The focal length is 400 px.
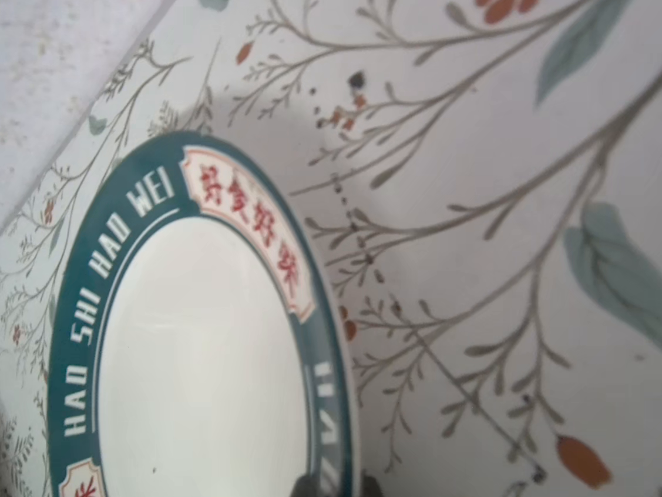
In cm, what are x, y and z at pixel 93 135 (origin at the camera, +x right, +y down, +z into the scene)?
(-13.6, -5.9, 23.2)

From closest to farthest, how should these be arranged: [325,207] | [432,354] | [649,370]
[649,370] → [432,354] → [325,207]

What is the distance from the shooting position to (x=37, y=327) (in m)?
0.263

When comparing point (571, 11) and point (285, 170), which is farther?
point (285, 170)

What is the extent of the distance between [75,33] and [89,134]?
0.061 m

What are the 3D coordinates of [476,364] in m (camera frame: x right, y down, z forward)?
(0.034, 0.025, 0.089)

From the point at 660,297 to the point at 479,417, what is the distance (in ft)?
0.136

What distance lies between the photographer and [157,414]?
155 millimetres

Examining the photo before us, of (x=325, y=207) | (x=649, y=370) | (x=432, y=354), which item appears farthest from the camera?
(x=325, y=207)

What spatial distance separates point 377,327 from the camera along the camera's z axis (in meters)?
0.105

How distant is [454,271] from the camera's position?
3.73 inches

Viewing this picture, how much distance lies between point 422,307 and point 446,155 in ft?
0.118

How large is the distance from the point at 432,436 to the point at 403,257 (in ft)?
0.138

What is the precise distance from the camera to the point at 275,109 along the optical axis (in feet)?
0.458

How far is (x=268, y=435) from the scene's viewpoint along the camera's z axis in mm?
118

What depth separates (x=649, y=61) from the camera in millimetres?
77

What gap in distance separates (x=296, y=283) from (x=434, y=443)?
0.051m

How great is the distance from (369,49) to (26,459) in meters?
0.311

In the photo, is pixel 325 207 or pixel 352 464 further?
pixel 325 207

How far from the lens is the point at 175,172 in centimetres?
14.1

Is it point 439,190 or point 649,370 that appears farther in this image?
point 439,190

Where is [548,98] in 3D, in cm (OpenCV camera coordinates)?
(4.7, -3.0, 8.7)

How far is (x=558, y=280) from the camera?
0.266ft
